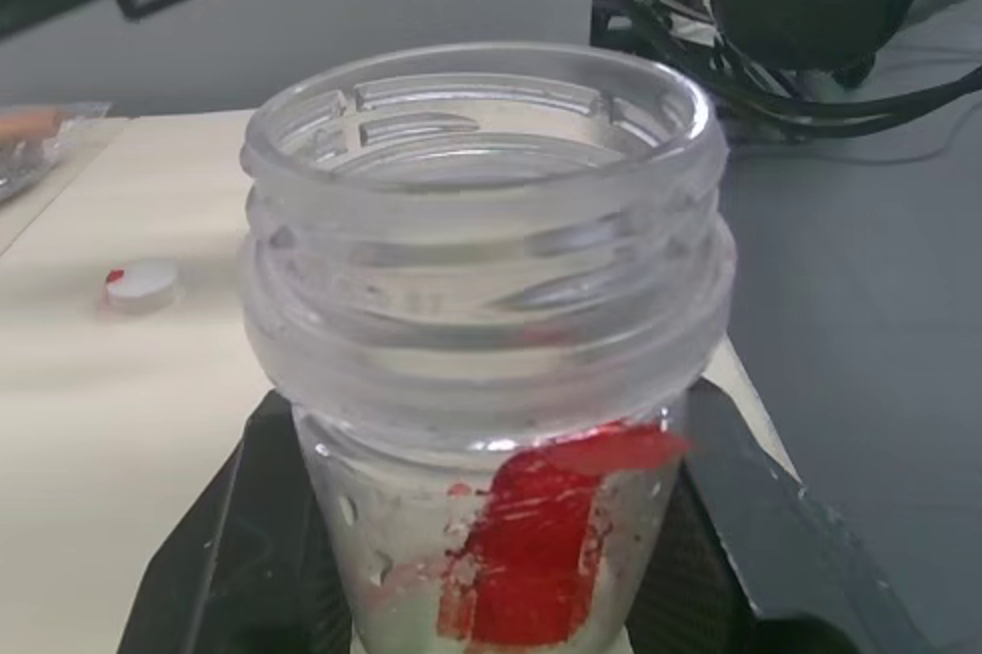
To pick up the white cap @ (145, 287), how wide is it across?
3.5 cm

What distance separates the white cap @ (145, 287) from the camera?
40.0 cm

